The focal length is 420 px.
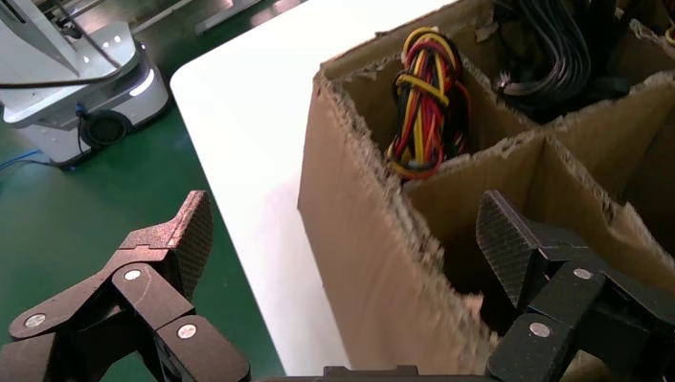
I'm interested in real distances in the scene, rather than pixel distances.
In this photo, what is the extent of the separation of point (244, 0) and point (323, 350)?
2.097 metres

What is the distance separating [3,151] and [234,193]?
6.486 ft

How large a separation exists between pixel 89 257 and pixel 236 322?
0.660m

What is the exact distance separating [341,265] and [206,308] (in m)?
1.074

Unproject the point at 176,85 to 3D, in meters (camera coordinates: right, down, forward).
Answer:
(-0.307, -0.201, 0.776)

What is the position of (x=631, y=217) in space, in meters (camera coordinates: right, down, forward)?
(0.125, 0.011, 0.183)

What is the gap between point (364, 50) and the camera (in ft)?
0.878

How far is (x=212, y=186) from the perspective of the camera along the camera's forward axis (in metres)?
0.615

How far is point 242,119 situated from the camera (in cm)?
68.4

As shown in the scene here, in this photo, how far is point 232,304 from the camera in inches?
47.80

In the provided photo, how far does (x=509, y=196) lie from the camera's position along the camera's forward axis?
0.810 ft

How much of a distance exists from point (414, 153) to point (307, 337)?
1.011 ft

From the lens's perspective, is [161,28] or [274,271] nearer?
[274,271]

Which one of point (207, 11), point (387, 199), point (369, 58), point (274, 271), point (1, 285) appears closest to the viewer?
point (387, 199)

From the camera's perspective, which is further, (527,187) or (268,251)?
(268,251)

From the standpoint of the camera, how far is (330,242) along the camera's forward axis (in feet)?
0.916

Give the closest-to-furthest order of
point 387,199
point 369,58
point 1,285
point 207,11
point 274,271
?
point 387,199, point 369,58, point 274,271, point 1,285, point 207,11

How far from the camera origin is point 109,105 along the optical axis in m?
1.612

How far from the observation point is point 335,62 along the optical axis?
26.8 cm

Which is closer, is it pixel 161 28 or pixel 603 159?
pixel 603 159

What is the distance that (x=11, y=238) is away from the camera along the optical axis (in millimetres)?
1572

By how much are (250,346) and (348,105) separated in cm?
103.0

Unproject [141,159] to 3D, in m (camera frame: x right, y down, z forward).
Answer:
(-0.809, -0.130, 1.672)
